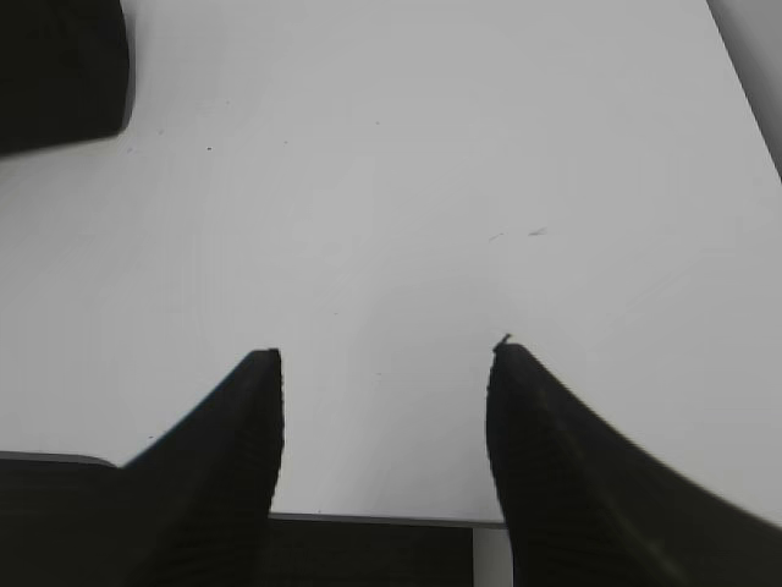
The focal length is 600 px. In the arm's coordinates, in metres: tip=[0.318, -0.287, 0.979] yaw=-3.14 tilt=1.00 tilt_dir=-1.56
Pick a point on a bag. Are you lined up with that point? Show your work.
Bag: at (61, 67)
Going straight down, the gripper lands at: (384, 546)
Error right in the image ≈ -0.205 m
Error up in the image ≈ 0.278 m
Image right, in the arm's axes = (cos(yaw), sin(yaw)) = (cos(-3.14), sin(-3.14)) = (-1.000, -0.002)
Image up, in the arm's axes = (-sin(yaw), cos(yaw)) = (0.002, -1.000)
Move = error right · image right + error up · image up = -0.205 · (-1.000, -0.002) + 0.278 · (0.002, -1.000) = (0.206, -0.278) m
Goal = tip + move = (0.318, -0.287) + (0.206, -0.278) = (0.524, -0.565) m
Length of the move = √(0.206² + (-0.278)²) = 0.346 m
Lined up (within 0.02 m)? 0.346 ≥ 0.02, so no
